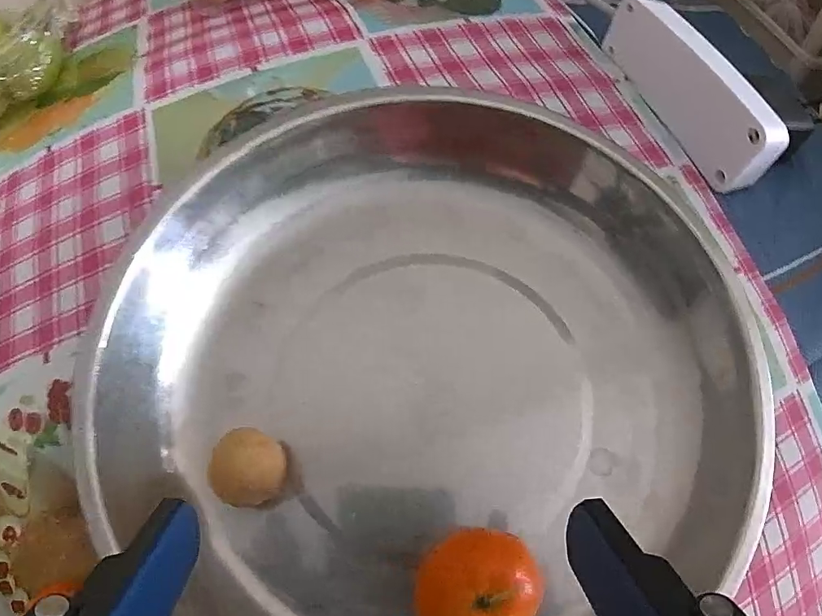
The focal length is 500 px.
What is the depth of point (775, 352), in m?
0.171
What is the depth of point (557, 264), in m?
0.182
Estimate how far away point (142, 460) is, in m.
0.148
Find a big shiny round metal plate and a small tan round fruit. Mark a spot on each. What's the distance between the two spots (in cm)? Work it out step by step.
Big shiny round metal plate: at (470, 313), depth ≈ 17.9 cm
Small tan round fruit: at (248, 464), depth ≈ 14.1 cm
Gap in the image plane ≈ 8.6 cm
Depth gap = 17.9 − 14.1 = 3.8 cm
Straight-line distance = √(gap in the image plane² + depth gap²) = √(8.6² + 3.8²) = 9.4 cm
